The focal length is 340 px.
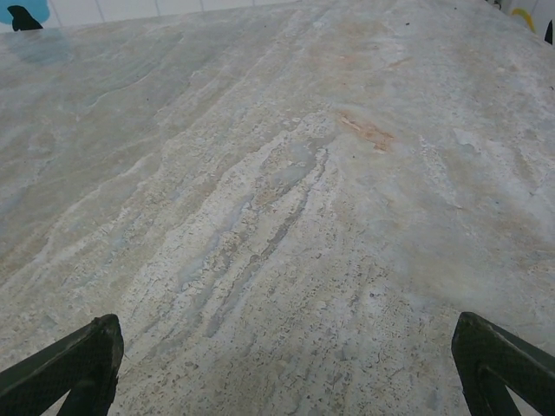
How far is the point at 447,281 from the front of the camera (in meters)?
0.146

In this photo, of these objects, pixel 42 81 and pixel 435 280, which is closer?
pixel 435 280

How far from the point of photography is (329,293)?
147mm

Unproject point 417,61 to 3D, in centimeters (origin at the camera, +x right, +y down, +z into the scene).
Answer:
(11.8, -12.7, 29.0)

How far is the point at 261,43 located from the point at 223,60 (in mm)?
48

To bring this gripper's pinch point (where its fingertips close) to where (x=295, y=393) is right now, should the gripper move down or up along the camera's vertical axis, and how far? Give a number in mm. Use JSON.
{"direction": "down", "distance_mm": 32}

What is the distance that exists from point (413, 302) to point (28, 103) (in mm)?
346

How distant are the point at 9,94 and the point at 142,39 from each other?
14.7 cm

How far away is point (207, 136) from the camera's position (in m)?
0.238

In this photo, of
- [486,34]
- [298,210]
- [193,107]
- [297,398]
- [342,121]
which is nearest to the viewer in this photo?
[297,398]

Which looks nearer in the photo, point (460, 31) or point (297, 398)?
point (297, 398)

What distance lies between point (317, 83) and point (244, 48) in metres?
0.109

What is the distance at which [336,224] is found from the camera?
0.567 feet

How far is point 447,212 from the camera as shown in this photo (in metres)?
0.172

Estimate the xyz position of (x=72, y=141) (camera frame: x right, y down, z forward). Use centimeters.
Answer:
(-15.4, -4.9, 24.8)

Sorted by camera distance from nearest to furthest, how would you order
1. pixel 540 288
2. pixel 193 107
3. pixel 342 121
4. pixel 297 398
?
pixel 297 398
pixel 540 288
pixel 342 121
pixel 193 107

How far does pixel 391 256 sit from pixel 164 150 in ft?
0.531

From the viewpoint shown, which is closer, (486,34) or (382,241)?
(382,241)

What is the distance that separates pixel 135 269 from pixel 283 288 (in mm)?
73

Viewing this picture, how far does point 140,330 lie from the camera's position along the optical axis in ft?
0.467

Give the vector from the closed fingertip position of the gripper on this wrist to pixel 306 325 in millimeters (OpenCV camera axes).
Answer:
(8, 13, 43)

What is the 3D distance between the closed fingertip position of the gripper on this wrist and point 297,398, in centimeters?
4.1

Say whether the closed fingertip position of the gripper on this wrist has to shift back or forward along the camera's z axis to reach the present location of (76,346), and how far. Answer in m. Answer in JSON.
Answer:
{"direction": "back", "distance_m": 0.020}

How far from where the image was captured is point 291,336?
13.5 cm

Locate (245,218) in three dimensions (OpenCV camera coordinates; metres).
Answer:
(-0.019, 0.005, 0.181)

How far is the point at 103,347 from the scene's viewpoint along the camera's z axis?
8.6cm

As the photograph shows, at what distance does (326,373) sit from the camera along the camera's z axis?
12.5 centimetres
